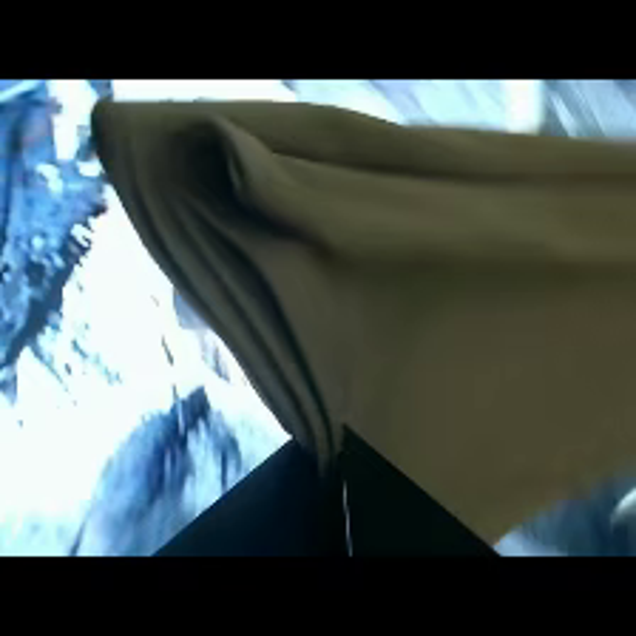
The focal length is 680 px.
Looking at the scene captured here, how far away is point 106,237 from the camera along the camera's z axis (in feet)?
0.722

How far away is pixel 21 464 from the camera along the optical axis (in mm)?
216

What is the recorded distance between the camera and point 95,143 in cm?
21.7

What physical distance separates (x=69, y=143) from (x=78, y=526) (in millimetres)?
123

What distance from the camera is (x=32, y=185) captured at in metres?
0.211

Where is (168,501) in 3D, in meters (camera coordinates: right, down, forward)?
(-0.044, 0.059, 0.234)

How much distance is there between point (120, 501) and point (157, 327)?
5.9cm

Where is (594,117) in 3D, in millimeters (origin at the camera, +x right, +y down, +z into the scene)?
(131, -93, 299)

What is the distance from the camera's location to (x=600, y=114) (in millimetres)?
300

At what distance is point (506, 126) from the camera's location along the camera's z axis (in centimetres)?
28.1

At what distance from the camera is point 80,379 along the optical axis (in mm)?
220

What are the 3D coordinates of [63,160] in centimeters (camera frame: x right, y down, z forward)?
(-7.3, -5.3, 21.4)

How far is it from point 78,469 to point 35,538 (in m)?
0.025

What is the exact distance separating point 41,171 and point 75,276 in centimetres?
3.4

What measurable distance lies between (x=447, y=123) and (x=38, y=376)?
0.177m

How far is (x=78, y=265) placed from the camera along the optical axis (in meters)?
0.218

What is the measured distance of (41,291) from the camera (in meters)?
0.214

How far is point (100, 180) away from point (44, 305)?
0.044 metres
